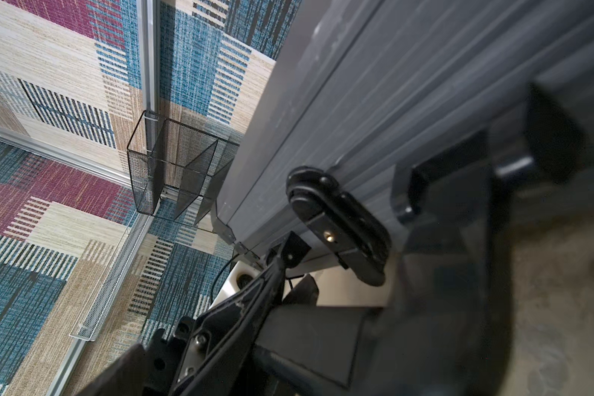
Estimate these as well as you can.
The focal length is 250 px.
Please work out how wide the black latch located at (x=328, y=209) is. In cm, please. Roughly is fine.
=> About 2 cm.
What depth would a depth sensor at the camera report for the black latch located at (x=328, y=209) in cm? Roughly is fine.
=> About 11 cm.
Longest visible extent of the black latch located at (x=328, y=209) in cm? Roughly is fine.
=> About 6 cm.
